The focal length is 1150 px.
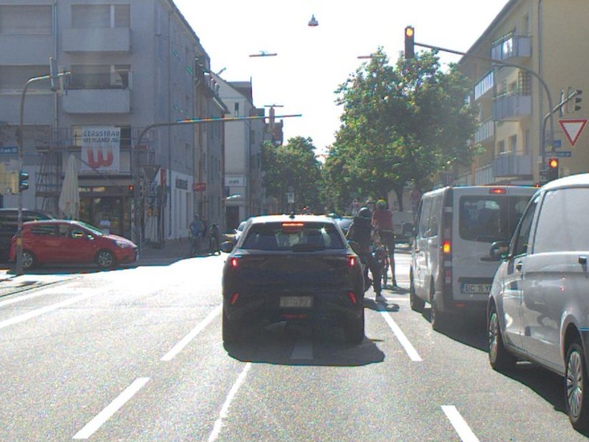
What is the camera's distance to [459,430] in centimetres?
832

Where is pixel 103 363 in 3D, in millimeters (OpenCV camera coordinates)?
(-2037, 1452, 12326)

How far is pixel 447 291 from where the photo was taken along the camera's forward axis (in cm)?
1542

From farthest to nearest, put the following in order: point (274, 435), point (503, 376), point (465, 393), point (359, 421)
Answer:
point (503, 376)
point (465, 393)
point (359, 421)
point (274, 435)

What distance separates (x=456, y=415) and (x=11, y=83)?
5077 cm

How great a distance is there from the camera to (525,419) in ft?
29.2

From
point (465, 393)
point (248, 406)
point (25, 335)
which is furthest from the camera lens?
point (25, 335)

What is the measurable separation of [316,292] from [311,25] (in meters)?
30.7

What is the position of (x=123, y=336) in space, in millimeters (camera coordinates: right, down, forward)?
(-2222, 1441, 15015)

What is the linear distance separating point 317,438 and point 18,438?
2.15 meters

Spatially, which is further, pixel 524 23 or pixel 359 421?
pixel 524 23

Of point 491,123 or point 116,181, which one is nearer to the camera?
point 116,181

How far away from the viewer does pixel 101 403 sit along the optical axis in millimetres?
9614

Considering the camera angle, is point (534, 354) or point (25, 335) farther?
point (25, 335)

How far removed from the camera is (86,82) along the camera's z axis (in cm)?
5667

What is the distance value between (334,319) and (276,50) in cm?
4282

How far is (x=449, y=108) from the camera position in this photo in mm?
62867

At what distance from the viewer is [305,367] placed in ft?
38.4

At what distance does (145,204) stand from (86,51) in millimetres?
7590

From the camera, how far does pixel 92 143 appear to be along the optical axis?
54023 mm

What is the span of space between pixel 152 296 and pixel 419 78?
1746 inches

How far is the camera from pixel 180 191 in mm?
66673

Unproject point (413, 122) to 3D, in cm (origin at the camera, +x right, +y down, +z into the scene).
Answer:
(647, -509, 6242)
